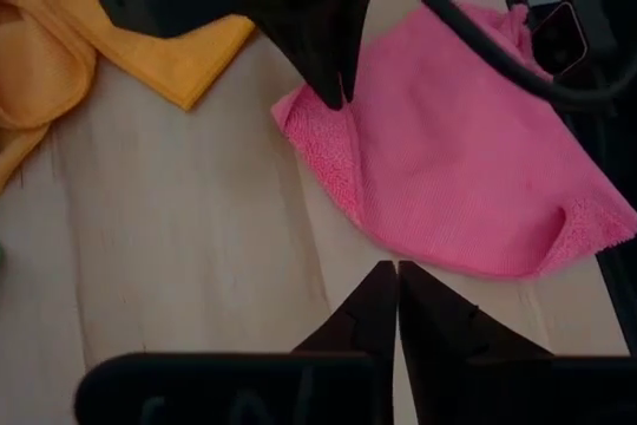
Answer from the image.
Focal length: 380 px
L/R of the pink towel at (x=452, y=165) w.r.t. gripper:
right
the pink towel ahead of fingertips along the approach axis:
7 inches
